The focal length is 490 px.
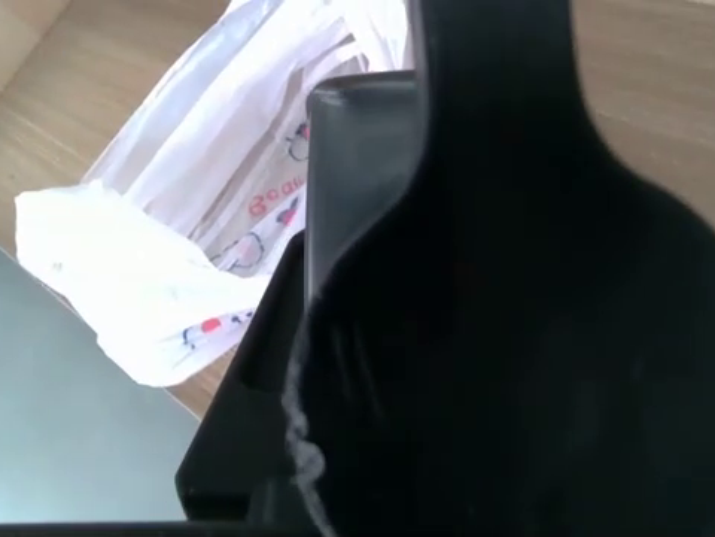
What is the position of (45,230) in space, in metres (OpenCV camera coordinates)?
(-0.210, -0.026, 0.323)

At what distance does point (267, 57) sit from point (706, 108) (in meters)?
0.342

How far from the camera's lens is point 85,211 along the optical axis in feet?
1.054

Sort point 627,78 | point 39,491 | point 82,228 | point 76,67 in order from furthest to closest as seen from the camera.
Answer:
point 39,491 → point 76,67 → point 627,78 → point 82,228

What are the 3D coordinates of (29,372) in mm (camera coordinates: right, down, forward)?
(-949, 300, 1386)

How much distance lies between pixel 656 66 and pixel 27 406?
5.268ft

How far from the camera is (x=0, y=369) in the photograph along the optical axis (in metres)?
1.420

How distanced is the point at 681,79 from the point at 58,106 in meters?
0.643

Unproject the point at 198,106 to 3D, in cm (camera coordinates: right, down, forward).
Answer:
(-12.9, -13.2, 39.2)

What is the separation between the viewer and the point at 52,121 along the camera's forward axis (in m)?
0.570

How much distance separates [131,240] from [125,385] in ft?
3.662

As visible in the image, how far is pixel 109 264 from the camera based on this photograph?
320 mm

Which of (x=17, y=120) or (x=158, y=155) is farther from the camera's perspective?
(x=17, y=120)

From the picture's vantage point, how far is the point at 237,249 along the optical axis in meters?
0.425

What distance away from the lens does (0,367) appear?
1.422 m

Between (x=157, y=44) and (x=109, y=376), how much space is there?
1.026 metres

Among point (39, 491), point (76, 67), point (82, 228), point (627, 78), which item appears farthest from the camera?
point (39, 491)

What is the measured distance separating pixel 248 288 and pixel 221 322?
0.186 feet

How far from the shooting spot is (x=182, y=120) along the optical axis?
1.280 feet

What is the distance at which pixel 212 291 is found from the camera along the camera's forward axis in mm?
325

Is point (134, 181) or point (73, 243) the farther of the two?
point (134, 181)

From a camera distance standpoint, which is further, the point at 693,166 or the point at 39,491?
the point at 39,491

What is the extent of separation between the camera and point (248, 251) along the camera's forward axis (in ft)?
1.384
